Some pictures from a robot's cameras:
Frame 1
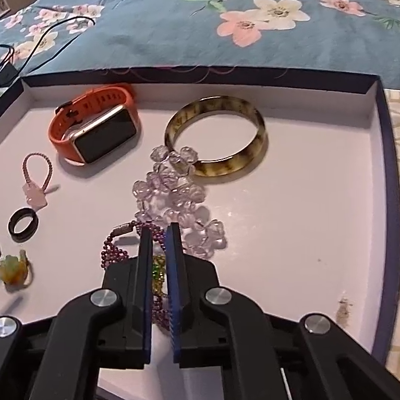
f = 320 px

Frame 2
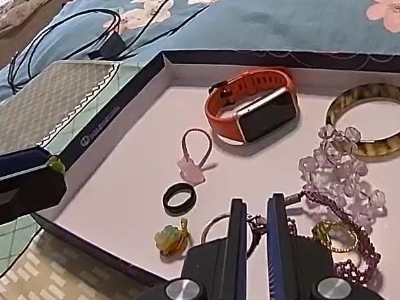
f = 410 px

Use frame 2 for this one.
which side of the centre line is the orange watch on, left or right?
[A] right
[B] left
A
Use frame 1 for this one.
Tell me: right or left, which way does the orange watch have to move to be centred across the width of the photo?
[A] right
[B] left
A
